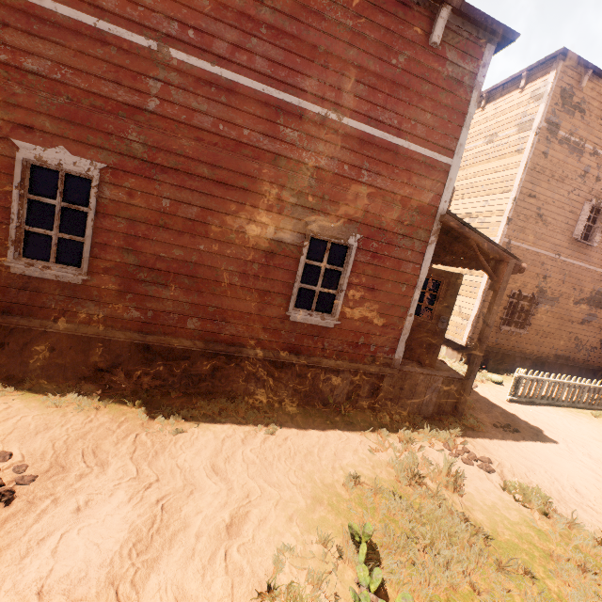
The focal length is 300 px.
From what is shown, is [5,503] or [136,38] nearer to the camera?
[5,503]

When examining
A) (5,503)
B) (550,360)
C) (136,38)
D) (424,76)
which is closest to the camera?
(5,503)

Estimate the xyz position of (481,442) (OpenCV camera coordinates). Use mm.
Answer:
(3563, 2800, 5953)

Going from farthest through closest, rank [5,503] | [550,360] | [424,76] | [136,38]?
[550,360] → [424,76] → [136,38] → [5,503]

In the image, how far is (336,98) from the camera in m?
4.73

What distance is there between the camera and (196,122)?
433 cm

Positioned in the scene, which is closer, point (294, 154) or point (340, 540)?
point (340, 540)

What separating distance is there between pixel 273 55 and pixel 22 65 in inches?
126

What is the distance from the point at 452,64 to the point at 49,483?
8.01 meters

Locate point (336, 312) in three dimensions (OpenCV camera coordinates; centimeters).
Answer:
(64, 21, 546)

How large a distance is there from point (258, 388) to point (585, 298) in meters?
14.6

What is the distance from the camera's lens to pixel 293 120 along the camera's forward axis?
4.66 m

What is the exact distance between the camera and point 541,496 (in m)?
4.46

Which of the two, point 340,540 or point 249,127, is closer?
point 340,540

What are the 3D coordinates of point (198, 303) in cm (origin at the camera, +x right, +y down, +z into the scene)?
(-165, 4, 486)

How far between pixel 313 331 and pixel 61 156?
14.7ft

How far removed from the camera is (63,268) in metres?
4.29

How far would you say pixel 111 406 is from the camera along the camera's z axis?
4.40 meters

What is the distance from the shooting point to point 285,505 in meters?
3.43

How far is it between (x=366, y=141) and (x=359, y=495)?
5.25 metres

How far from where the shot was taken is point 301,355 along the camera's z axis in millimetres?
5453

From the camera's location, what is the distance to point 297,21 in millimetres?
4395

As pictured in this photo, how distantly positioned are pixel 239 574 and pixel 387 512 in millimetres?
1867
